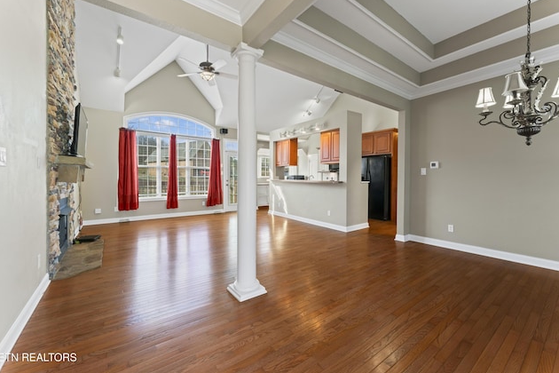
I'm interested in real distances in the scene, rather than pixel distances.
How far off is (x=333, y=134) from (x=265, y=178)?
159 inches

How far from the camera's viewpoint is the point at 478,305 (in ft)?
7.29

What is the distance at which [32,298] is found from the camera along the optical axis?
2.09 m

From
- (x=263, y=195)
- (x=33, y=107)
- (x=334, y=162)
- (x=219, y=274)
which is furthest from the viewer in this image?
(x=263, y=195)

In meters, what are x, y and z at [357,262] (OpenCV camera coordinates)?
(1.09, 1.06, 3.32)

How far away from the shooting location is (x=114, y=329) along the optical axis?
1846mm

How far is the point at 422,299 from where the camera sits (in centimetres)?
232

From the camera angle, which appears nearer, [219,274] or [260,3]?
[260,3]

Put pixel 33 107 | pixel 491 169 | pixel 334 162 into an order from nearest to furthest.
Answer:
pixel 33 107, pixel 491 169, pixel 334 162

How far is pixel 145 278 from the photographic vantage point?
2.77 m

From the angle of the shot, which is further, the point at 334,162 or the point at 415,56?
the point at 334,162

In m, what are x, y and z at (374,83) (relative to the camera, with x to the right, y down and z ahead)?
(1.51, -1.63, 3.74)

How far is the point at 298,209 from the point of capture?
21.1ft

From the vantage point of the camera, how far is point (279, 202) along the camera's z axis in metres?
7.19

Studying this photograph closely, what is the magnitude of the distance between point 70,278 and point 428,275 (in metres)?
4.21

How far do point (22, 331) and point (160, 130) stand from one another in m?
5.85

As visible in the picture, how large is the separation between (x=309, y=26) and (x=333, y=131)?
3248mm

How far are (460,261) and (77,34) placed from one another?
23.7 feet

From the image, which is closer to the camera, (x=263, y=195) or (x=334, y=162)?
(x=334, y=162)

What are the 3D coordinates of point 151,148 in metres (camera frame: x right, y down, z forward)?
(-3.66, -1.08, 6.75)

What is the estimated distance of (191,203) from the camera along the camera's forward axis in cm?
727

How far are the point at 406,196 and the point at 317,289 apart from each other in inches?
115

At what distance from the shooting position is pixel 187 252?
3725 millimetres
